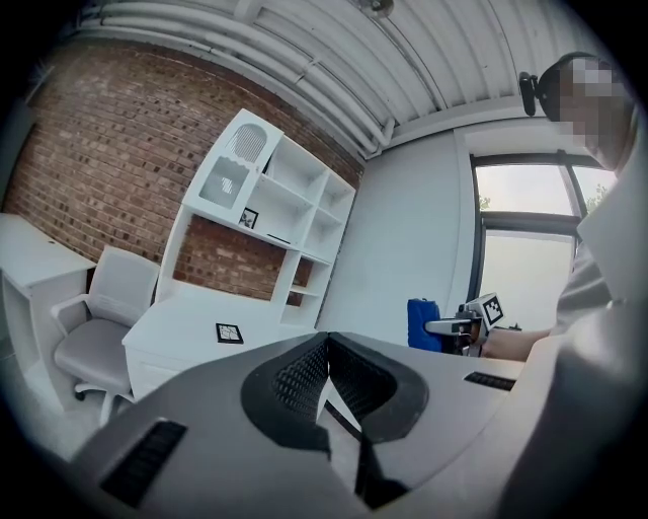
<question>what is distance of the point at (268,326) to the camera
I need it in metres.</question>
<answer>The point at (268,326) is at a depth of 0.827 metres.</answer>
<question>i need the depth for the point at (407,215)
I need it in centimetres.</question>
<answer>The camera sees the point at (407,215) at a depth of 116.0 centimetres.</answer>
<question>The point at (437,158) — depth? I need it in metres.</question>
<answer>From the viewpoint of this photo, the point at (437,158) is 1.045 metres away.</answer>
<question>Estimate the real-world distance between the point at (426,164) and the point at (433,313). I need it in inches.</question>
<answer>A string stretched from the point at (426,164) to the point at (433,313) would measure 57.5 inches.</answer>
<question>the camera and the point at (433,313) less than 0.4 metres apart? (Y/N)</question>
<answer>Y</answer>
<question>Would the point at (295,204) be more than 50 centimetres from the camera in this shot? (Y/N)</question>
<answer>Y</answer>
